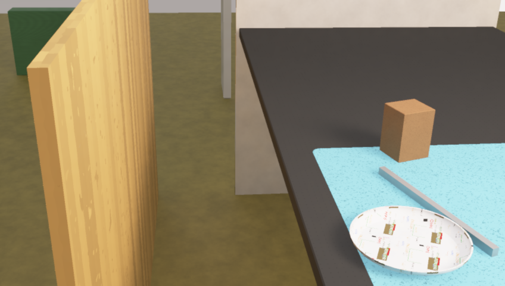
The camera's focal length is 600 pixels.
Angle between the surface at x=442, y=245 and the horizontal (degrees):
0
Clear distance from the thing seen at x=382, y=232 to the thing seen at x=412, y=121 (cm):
19.3
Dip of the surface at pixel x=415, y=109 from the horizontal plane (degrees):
1
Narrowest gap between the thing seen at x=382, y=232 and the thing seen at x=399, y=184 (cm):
0.9
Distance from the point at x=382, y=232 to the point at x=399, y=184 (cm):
15.2
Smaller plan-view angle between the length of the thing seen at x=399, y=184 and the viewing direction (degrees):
24
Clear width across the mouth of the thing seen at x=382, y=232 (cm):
16.5
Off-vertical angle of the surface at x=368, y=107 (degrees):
90
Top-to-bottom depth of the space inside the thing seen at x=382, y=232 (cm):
1.5
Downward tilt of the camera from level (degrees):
24
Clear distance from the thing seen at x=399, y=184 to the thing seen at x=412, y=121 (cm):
5.3
